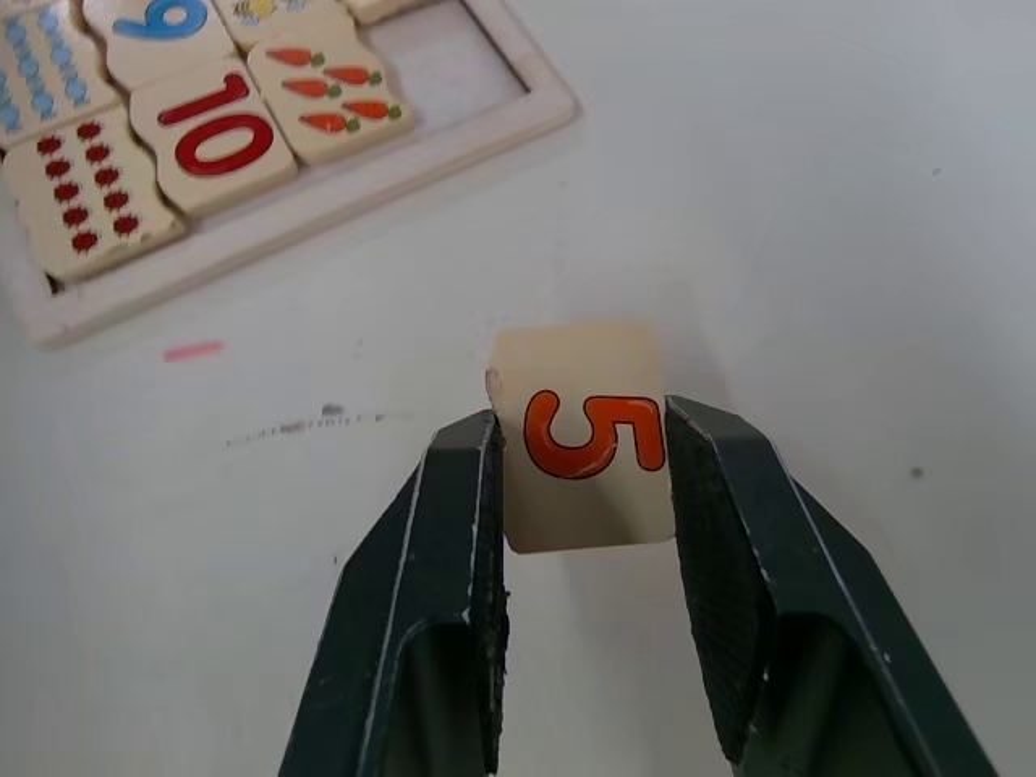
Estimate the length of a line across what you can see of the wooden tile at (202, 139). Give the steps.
Real size ≈ 2.6 cm
Endpoints: (157, 160), (266, 111)
Apparent size = √((266 - 157)² + (160 - 111)²) = 120 px
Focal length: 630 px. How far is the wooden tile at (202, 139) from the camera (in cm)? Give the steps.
Distance from the camera = focal length × real size / apparent size = 630 × 2.6 / 120 = 13.7 cm
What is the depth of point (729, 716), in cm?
7.0
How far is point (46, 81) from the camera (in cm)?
14.0
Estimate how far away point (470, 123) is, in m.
0.143
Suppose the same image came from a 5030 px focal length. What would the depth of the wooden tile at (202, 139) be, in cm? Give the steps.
Distance from the camera = focal length × real size / apparent size = 5030 × 2.6 / 120 = 109.0 cm
